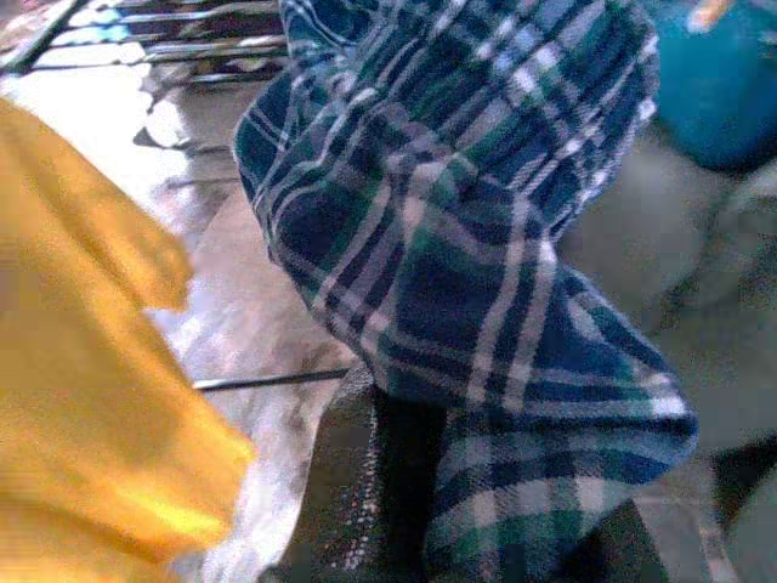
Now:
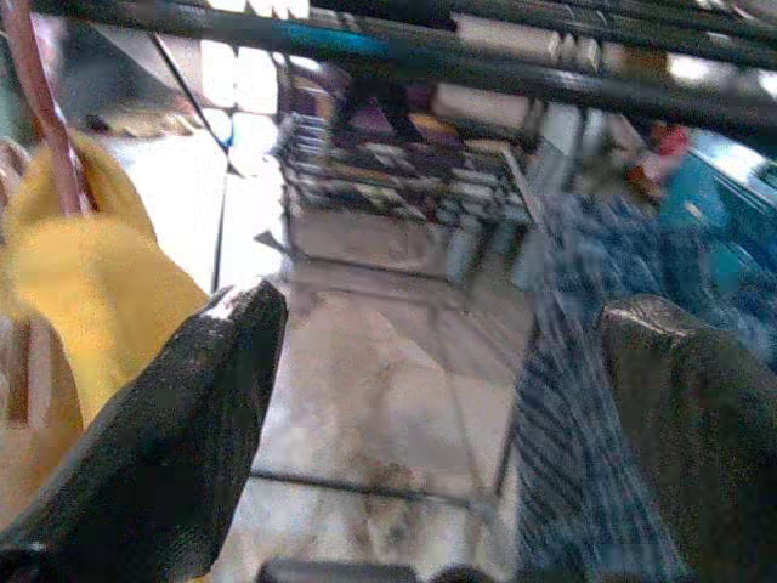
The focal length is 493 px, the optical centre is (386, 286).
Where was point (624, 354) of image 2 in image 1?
on the gripper
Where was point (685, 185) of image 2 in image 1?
out of view
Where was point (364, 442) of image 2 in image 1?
[290, 329]
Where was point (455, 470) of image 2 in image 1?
hidden
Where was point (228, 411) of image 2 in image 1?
on the gripper
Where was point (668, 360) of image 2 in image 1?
on the gripper
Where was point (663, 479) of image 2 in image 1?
on the gripper
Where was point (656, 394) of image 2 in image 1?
on the gripper
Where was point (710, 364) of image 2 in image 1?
on the gripper
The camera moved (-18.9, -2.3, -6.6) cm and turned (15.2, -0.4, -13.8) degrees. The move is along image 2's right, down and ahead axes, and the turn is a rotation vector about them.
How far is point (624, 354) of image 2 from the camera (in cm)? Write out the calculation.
Same point in image 1: it moves with the camera, so can't triangulate
Depth ≈ 9.1 cm
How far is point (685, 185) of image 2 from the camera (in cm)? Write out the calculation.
Same point in image 1: out of view, so can't triangulate
Depth ≈ 97.9 cm
